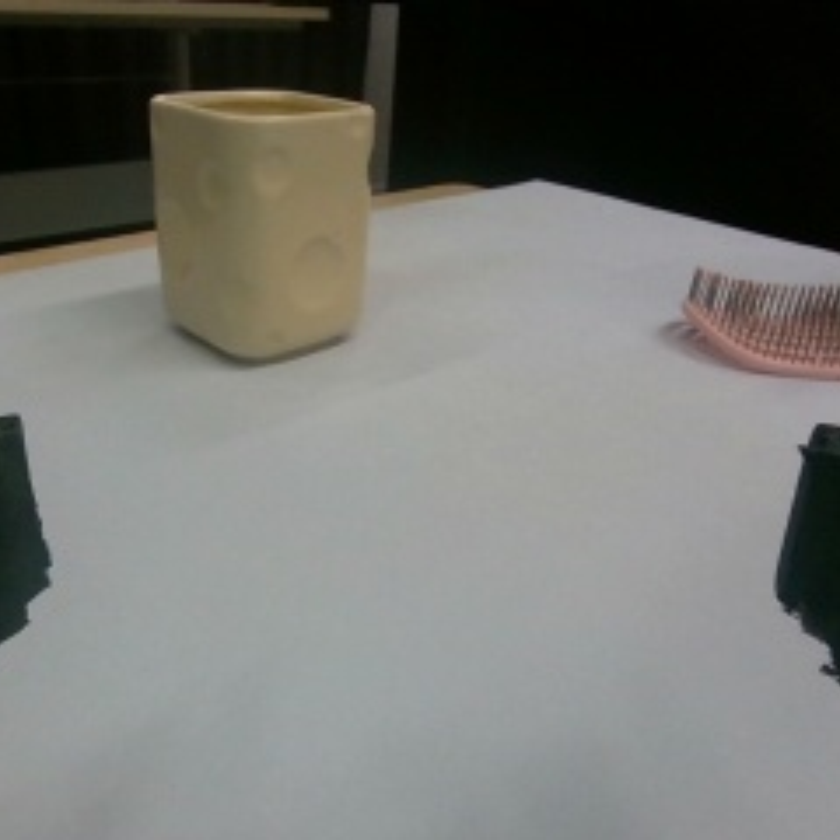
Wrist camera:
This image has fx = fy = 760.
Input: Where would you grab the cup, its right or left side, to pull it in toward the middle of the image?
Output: right
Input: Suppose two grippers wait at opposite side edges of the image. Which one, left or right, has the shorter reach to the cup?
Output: left
